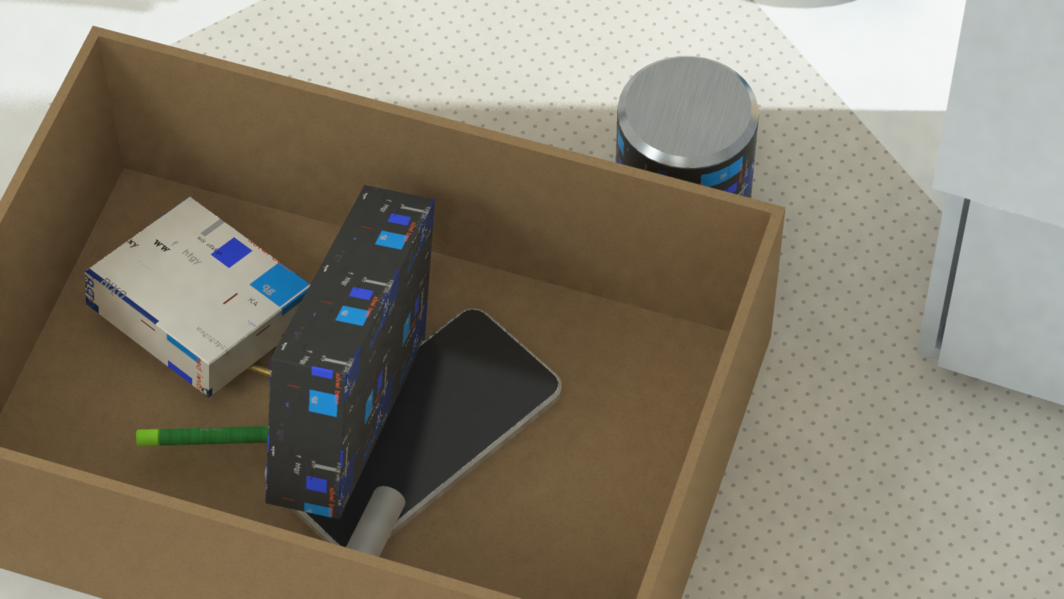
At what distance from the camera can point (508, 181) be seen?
5.209ft

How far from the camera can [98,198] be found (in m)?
1.67

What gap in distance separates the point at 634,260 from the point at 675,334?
52 millimetres

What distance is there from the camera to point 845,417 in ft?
5.28

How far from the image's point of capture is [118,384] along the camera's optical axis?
161.8 cm

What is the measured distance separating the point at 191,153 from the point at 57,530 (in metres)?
0.26

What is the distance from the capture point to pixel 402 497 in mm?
1554

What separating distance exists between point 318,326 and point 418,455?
131 millimetres

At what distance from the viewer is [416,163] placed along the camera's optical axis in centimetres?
160.1

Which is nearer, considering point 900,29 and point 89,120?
point 89,120

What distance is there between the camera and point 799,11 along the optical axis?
1.76 m

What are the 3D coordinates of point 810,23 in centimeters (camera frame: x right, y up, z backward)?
(16.1, 16.0, -175.8)

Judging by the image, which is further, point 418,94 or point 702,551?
point 418,94

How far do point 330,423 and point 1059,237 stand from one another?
367 millimetres

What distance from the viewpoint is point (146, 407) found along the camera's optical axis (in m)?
1.61

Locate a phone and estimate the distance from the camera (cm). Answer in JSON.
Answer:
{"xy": [448, 418], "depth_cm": 159.6}

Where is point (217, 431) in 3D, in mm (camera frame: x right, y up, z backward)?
(-163, -68, -1575)
